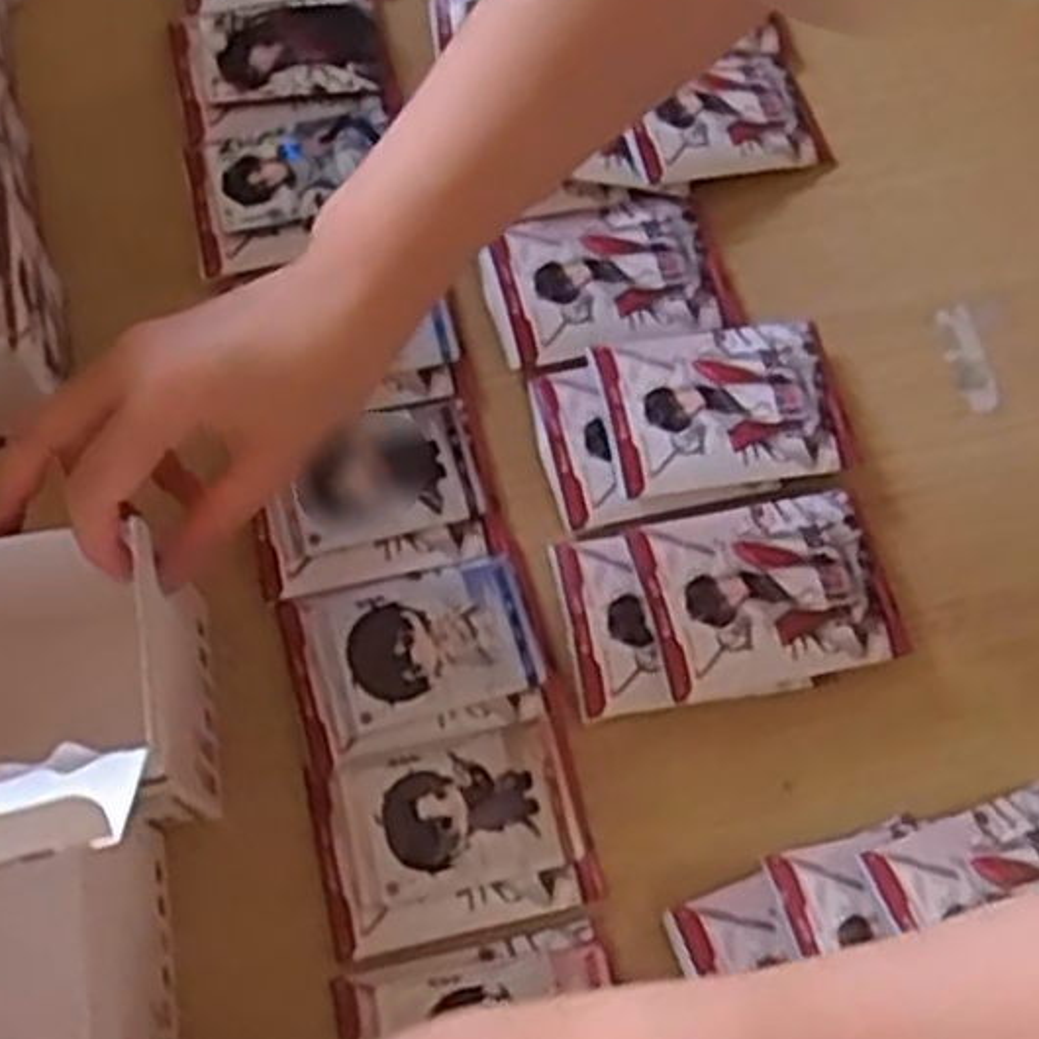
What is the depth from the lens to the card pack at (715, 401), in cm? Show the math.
Edges: (613, 433), (833, 395)
True size parallel to the image plane ~ 9.5 cm
Size in the image = sqrt((833 - 613)**2 + (433 - 395)**2) = 223 px
Focal length ~ 1340 px
Depth = focal length * true size / size in the image = 1340 * 9.5 / 223 = 57.1 cm
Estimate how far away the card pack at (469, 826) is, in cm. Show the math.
Edges: (325, 871), (579, 809)
True size parallel to the image plane ~ 9.8 cm
Size in the image = sqrt((579 - 325)**2 + (871 - 809)**2) = 261 px
Depth = focal length * true size / size in the image = 1340 * 9.8 / 261 = 50.3 cm
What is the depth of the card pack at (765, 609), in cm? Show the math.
Edges: (656, 622), (878, 564)
True size parallel to the image plane ~ 9.2 cm
Size in the image = sqrt((878 - 656)**2 + (622 - 564)**2) = 229 px
Depth = focal length * true size / size in the image = 1340 * 9.2 / 229 = 53.8 cm
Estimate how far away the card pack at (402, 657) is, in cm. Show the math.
Edges: (305, 688), (535, 633)
True size parallel to the image plane ~ 9.3 cm
Size in the image = sqrt((535 - 305)**2 + (688 - 633)**2) = 236 px
Depth = focal length * true size / size in the image = 1340 * 9.3 / 236 = 52.8 cm
